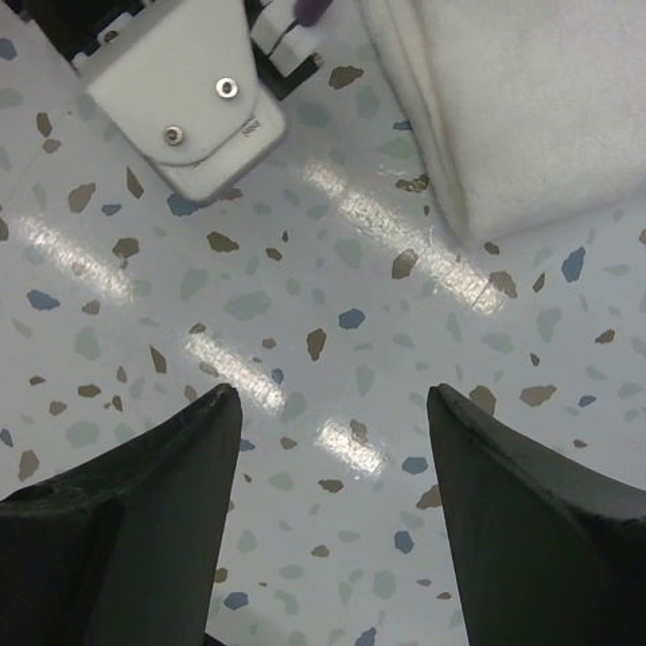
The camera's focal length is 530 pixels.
<question>How far forward of the tool tip is the white cloth near (552, 108), along the tool axis (centimeters)?</question>
<answer>Approximately 18.4cm</answer>
<question>Does the white cloth near (552, 108) lie on the left-hand or right-hand side of the gripper?</question>
<answer>Right</answer>
